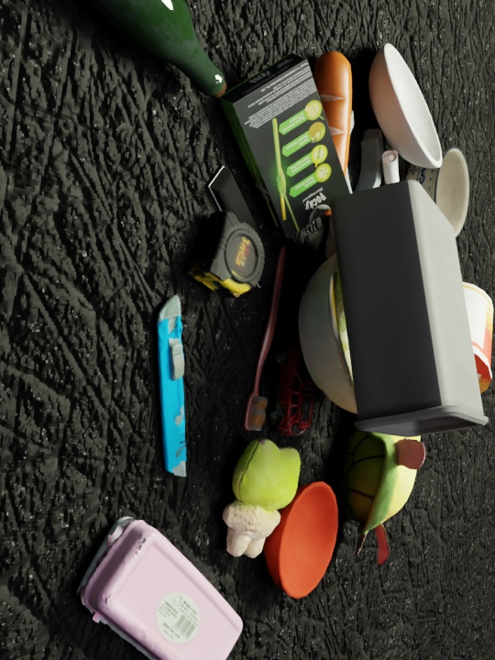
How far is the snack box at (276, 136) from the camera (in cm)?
77.5
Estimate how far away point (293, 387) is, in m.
0.841
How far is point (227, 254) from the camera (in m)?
0.713
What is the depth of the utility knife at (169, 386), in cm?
70.2
